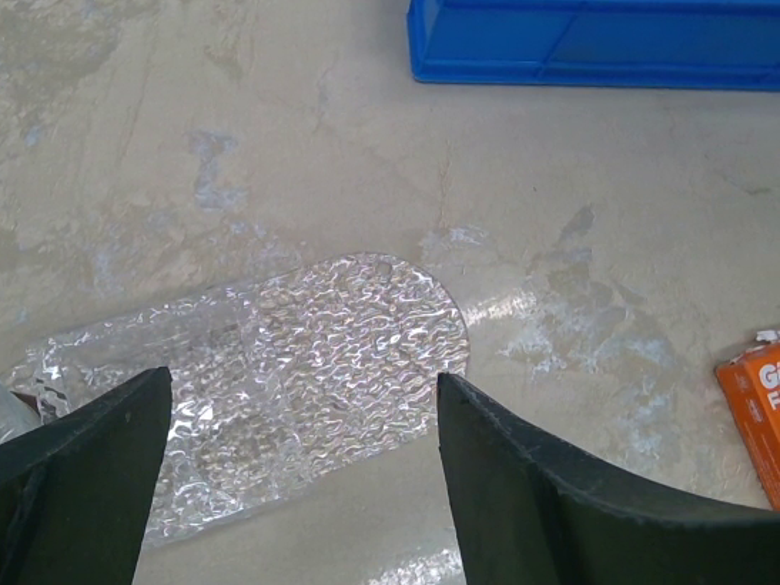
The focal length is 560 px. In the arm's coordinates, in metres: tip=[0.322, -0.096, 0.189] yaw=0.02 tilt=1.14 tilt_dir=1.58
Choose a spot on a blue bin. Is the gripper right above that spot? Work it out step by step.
Blue bin: at (696, 20)
Going straight down, the gripper lands at: (304, 426)
Error right in the image ≈ 0.230 m
Error up in the image ≈ 0.229 m
Image right, in the arm's axes = (cos(yaw), sin(yaw)) = (cos(0.02), sin(0.02)) = (1.000, 0.020)
Image up, in the arm's axes = (-sin(yaw), cos(yaw)) = (-0.020, 1.000)
Move = error right × image right + error up × image up = 0.230 × (1.000, 0.020) + 0.229 × (-0.020, 1.000) = (0.225, 0.234) m
Goal = tip + move = (0.322, -0.096) + (0.225, 0.234) = (0.547, 0.138) m
Distance to move = √(0.225² + 0.234²) = 0.325 m
Lined up (within 0.02 m)? 0.325 ≥ 0.02, so no
